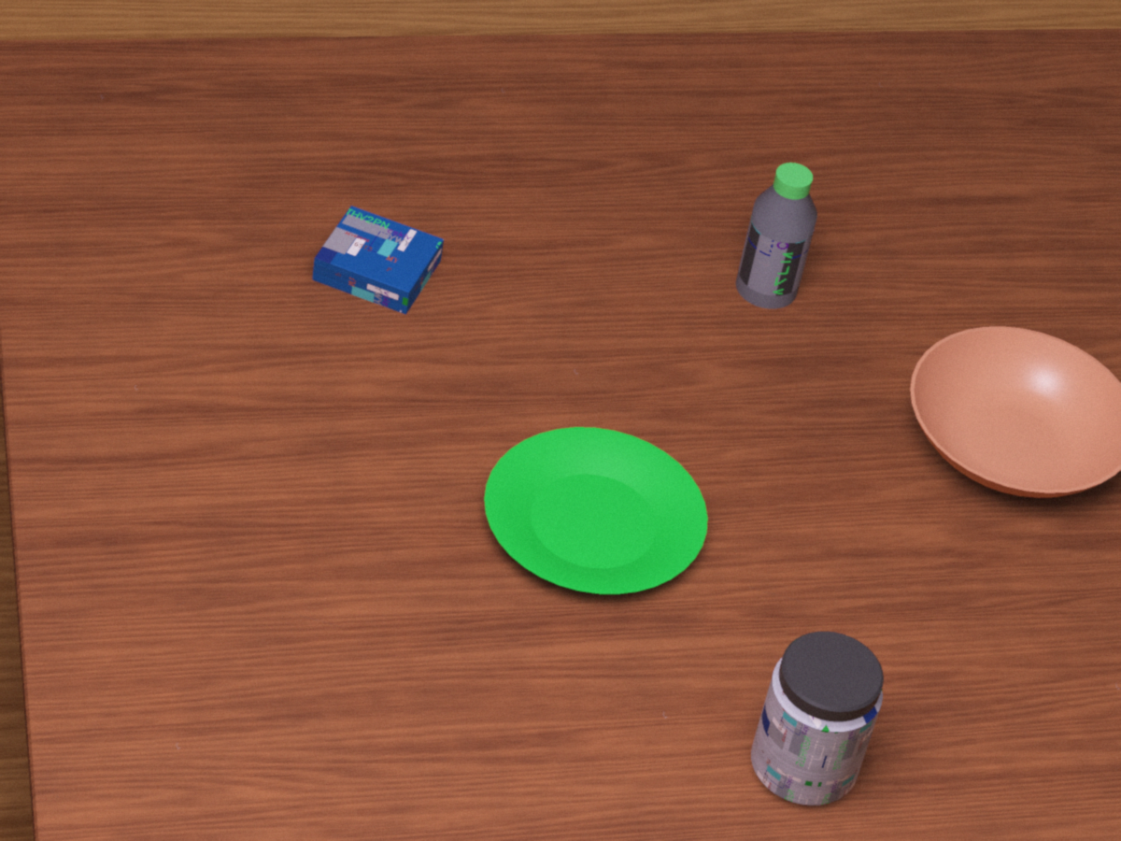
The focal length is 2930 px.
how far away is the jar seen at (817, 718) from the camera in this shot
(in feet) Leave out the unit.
6.6
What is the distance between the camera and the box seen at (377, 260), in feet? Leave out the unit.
7.8
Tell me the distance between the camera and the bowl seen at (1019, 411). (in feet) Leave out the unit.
7.8
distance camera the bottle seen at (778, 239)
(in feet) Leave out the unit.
7.8
